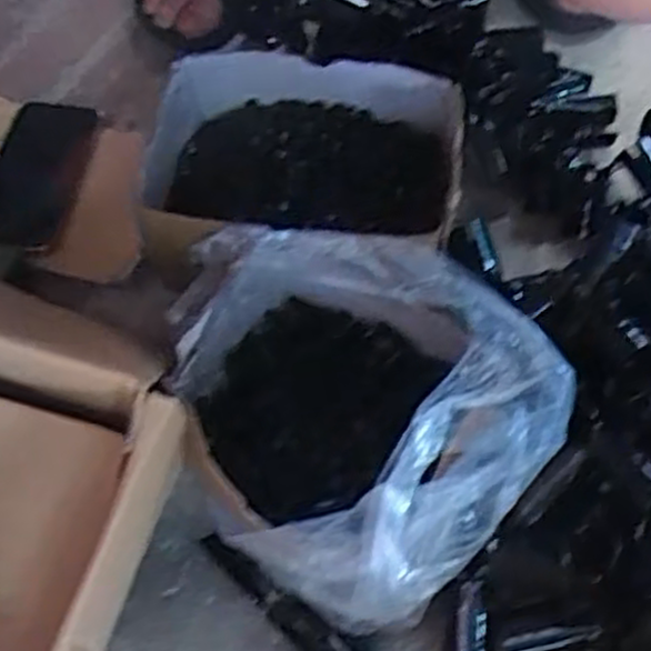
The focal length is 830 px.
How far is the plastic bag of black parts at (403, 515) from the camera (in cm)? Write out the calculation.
Edges: (199, 248), (519, 498)
Actual size ≈ 24.8 cm
Size in pixels = sqrt((519 - 199)^2 + (498 - 248)^2) = 406 px
Depth = focal length * actual size / size in pixels = 830 * 24.8 / 406 = 50.7 cm
